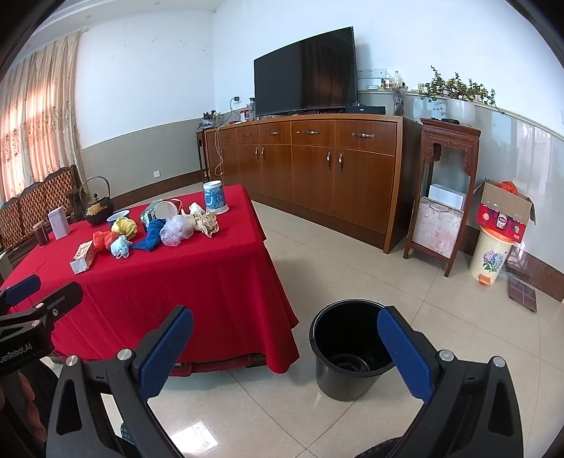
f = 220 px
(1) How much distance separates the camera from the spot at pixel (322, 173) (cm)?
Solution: Approximately 137.8 cm.
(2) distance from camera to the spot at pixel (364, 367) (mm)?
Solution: About 566 mm from the camera.
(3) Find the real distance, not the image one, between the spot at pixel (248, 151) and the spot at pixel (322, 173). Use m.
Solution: The distance is about 0.847 m.
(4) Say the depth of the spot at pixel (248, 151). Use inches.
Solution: Estimated at 75.0 in.
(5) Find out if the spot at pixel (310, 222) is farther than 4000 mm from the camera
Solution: nope
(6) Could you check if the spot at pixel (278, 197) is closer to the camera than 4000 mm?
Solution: yep
